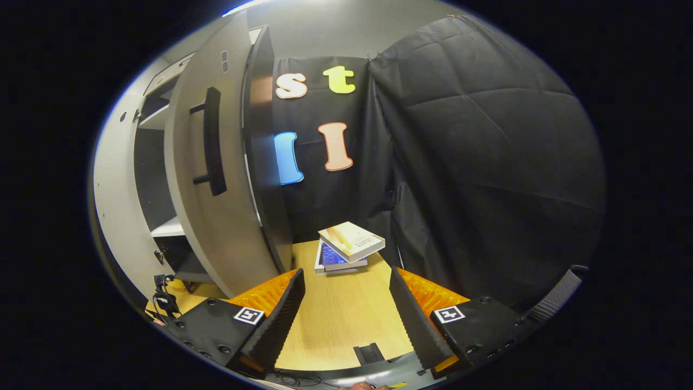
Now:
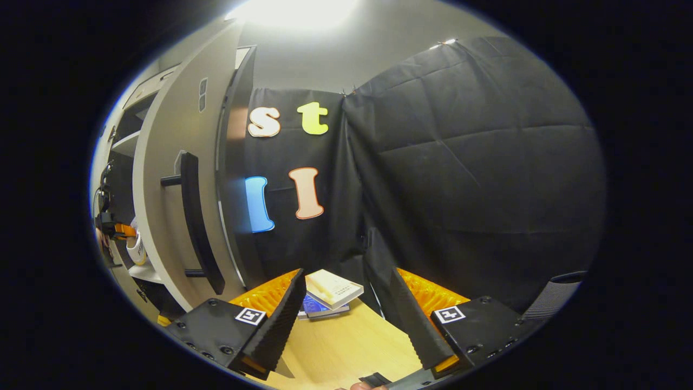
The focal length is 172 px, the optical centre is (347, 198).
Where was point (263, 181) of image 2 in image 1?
[293, 135]
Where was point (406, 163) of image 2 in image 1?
[433, 117]
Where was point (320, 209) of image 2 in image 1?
[350, 161]
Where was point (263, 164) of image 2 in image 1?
[292, 122]
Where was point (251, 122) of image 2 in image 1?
[278, 87]
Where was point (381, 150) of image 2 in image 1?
[409, 105]
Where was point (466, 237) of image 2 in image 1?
[492, 195]
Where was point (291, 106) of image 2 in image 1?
[316, 71]
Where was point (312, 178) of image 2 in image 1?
[341, 132]
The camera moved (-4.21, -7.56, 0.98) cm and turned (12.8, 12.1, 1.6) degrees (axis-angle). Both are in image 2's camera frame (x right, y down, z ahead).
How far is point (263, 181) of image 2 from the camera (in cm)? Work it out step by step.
In image 1: (293, 135)
Lens distortion: too large to triangulate
Depth ≈ 75.7 cm
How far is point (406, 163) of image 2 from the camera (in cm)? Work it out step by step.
In image 1: (433, 117)
Lens distortion: too large to triangulate
Depth ≈ 68.2 cm
